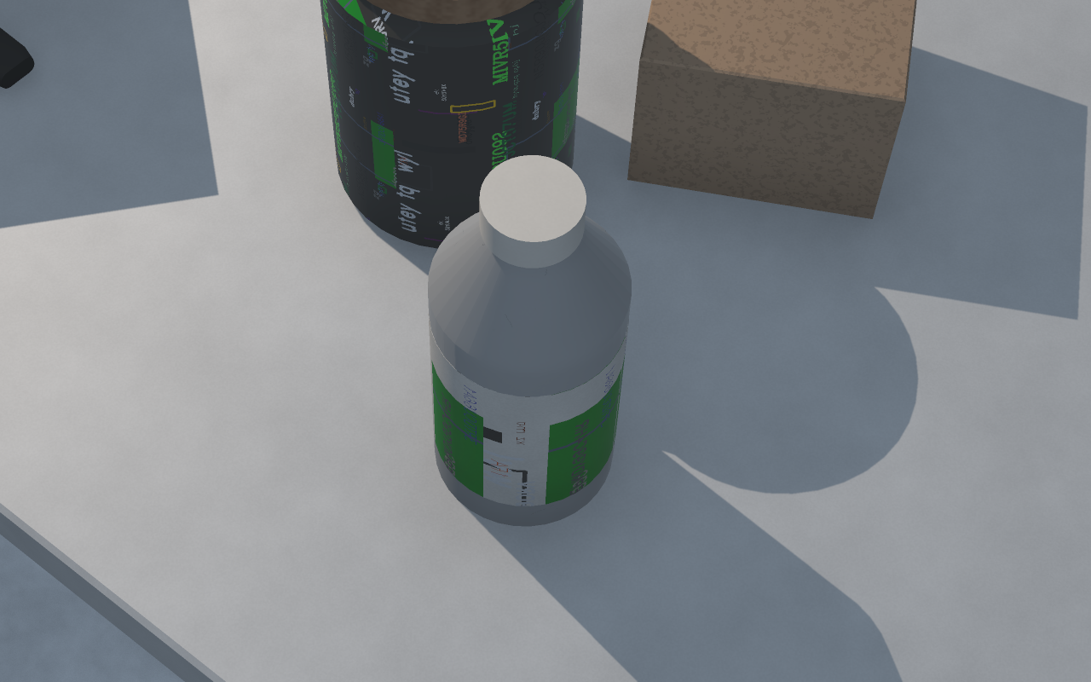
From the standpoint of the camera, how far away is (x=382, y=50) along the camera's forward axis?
0.64m

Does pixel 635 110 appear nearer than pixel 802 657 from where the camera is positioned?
No

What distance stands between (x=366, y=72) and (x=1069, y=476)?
0.897 ft

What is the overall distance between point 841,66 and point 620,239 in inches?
4.09

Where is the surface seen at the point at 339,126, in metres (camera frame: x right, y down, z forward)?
(-0.072, -0.075, 0.700)

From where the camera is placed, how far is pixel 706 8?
0.70 m

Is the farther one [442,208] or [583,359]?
[442,208]

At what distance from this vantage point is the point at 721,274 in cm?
72.6

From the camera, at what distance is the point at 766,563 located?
0.67 meters

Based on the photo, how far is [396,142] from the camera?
0.67m

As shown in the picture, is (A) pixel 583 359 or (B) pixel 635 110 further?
(B) pixel 635 110

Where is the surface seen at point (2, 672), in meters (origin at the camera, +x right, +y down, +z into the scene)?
(-0.429, 0.262, 1.593)

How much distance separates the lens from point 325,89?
0.77 m

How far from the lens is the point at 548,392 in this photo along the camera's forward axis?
59.7 cm

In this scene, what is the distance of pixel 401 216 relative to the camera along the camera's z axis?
2.331 ft

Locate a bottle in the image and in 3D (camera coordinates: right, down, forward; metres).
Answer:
(527, 347), at (-0.005, 0.002, 0.582)

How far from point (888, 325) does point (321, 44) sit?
0.24m

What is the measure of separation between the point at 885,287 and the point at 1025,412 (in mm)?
68
